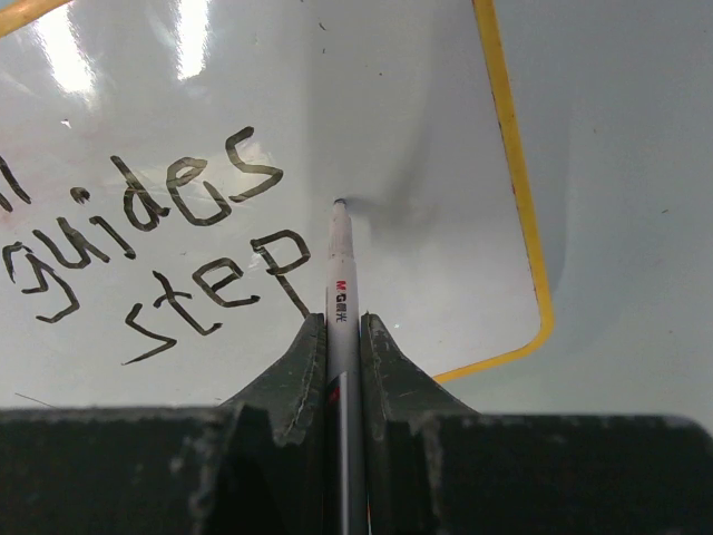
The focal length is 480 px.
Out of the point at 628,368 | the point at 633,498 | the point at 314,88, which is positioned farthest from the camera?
the point at 628,368

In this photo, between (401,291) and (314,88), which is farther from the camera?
(401,291)

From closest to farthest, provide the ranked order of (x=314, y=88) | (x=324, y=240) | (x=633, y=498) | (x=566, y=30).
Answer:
1. (x=633, y=498)
2. (x=314, y=88)
3. (x=324, y=240)
4. (x=566, y=30)

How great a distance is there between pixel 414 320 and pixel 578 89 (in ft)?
0.57

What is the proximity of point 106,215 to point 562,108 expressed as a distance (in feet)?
0.80

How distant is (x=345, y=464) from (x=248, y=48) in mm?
119

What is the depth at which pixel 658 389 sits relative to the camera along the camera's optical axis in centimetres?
23.7

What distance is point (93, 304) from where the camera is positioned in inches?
7.66

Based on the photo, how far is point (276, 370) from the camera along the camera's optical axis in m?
0.10

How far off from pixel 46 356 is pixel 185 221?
0.329ft

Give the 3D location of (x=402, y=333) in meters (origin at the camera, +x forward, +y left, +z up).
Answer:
(0.217, -0.021, -0.030)

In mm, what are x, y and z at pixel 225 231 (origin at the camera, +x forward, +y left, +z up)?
(179, 49, 14)

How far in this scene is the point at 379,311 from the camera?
0.21 meters

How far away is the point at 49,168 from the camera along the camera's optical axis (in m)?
0.16

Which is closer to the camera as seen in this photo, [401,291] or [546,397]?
[401,291]

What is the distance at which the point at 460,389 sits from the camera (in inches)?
10.14

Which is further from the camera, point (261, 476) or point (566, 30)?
point (566, 30)

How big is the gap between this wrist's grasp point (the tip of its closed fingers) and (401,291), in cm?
5.7

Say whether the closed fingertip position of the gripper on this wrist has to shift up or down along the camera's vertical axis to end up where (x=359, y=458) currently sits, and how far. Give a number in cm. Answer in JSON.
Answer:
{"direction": "down", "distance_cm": 2.0}

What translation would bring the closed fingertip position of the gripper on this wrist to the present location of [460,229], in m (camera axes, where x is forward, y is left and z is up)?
(0.035, -0.043, 0.032)

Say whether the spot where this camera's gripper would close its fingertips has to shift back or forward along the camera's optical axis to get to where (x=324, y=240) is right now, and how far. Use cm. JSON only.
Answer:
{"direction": "forward", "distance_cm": 3.5}

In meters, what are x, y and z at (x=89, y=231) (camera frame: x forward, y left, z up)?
(0.174, 0.099, 0.013)

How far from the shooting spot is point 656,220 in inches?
9.91

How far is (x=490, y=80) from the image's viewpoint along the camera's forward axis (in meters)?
0.15

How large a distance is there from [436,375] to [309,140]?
133 millimetres

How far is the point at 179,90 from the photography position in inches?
5.84

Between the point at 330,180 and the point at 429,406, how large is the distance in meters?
0.11
